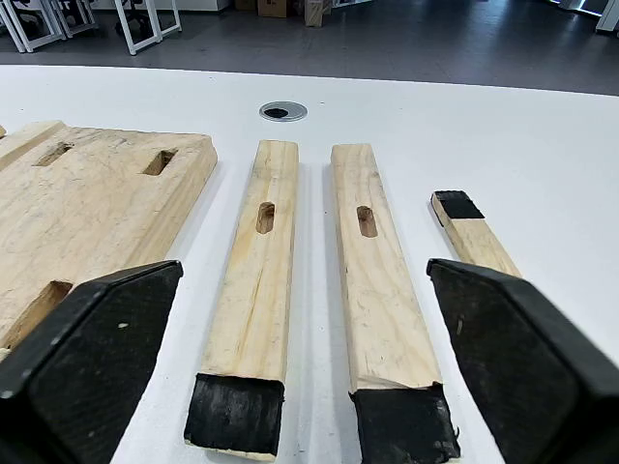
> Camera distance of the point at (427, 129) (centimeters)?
around 33.6 cm
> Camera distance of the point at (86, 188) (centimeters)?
around 20.3 cm
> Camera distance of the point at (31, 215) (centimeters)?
around 18.3 cm
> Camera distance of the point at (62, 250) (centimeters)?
around 16.4 cm
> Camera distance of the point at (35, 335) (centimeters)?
around 5.4 cm
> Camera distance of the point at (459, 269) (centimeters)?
around 8.2 cm
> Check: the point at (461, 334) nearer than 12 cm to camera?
yes
